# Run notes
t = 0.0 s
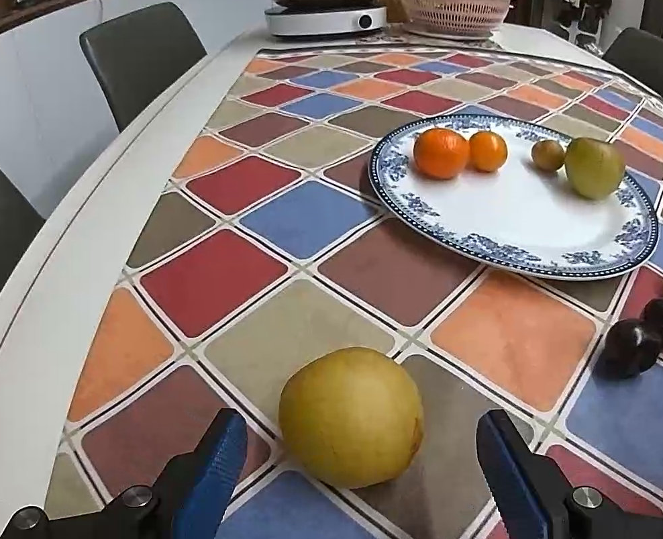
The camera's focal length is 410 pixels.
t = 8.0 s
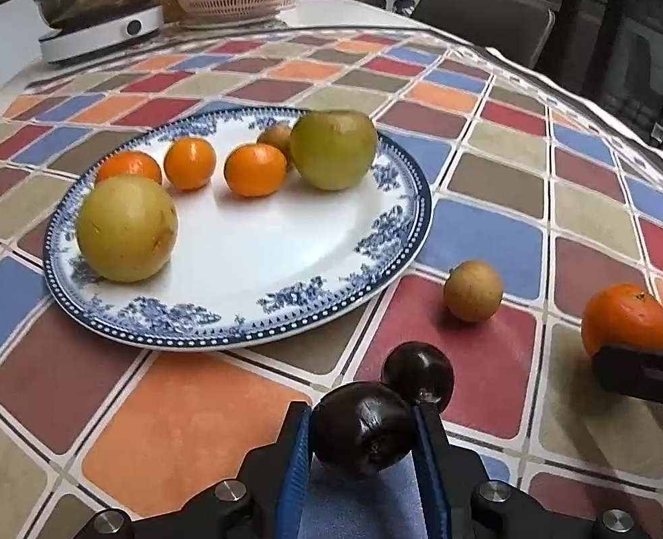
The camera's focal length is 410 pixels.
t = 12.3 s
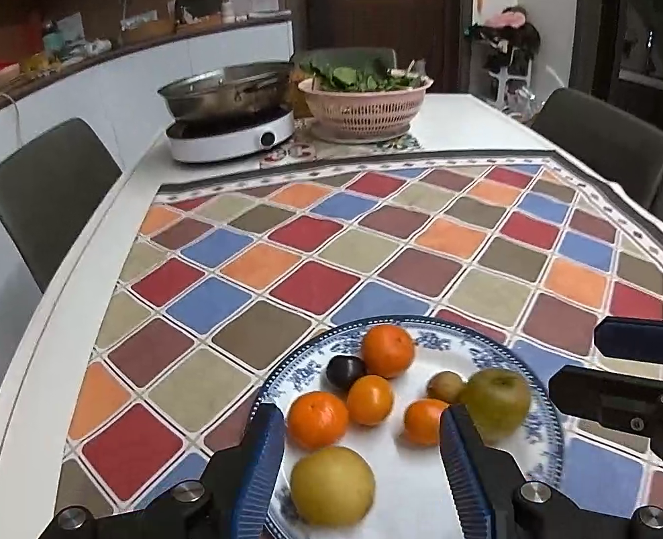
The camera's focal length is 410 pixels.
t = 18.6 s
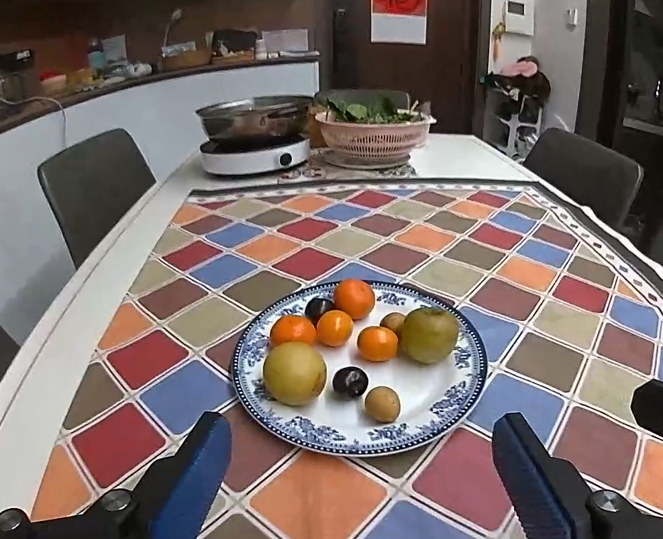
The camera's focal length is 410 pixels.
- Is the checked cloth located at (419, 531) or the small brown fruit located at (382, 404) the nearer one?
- It's the checked cloth.
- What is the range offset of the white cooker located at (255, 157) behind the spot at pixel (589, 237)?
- By about 230 millimeters.
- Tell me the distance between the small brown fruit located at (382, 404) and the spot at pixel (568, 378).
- Looks like 179 millimeters.
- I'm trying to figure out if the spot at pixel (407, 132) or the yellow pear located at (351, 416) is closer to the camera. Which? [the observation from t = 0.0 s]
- The yellow pear located at (351, 416).
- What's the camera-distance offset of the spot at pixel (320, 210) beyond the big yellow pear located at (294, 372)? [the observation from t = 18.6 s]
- It's 377 millimeters deeper.
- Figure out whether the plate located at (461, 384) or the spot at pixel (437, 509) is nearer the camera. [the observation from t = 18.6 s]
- That would be the spot at pixel (437, 509).
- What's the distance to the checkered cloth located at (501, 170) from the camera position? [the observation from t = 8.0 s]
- Depth: 275 millimeters.
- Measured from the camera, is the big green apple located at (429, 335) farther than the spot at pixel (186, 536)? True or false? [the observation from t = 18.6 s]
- True.
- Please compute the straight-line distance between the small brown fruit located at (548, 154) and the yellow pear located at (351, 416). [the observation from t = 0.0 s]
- Somewhere around 268 millimeters.
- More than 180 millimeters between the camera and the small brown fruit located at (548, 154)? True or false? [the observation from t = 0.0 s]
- True.
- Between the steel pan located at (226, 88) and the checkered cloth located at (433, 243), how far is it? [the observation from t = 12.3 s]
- About 433 millimeters.
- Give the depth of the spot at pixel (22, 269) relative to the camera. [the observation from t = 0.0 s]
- It's roughly 255 millimeters from the lens.
